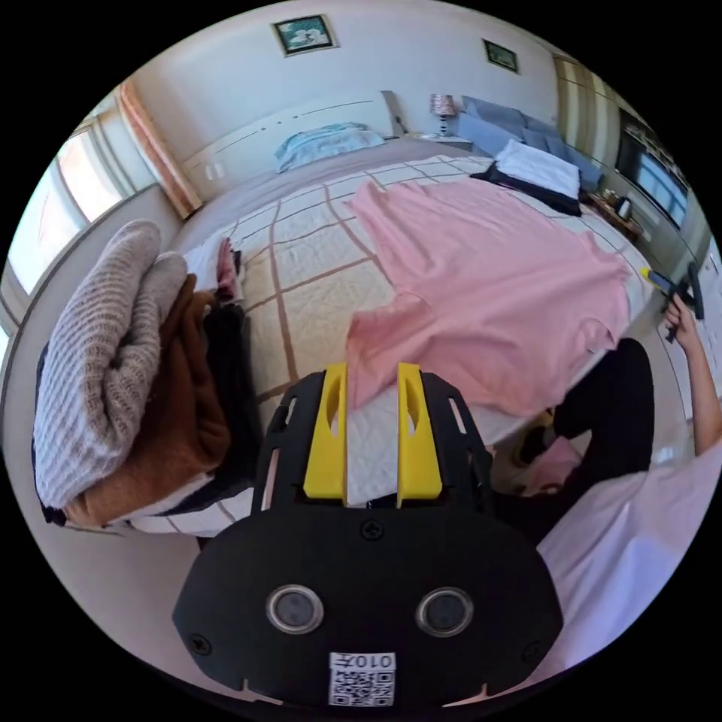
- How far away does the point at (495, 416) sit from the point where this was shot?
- 26.2 centimeters
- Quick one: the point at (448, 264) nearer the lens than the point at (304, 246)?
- yes
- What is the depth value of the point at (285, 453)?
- 7.2 centimeters
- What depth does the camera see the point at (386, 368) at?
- 29.1 centimeters
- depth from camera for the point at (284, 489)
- 6.1 centimeters
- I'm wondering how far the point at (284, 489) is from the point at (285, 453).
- 1.4 centimeters
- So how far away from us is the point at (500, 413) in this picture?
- 26.3 centimeters
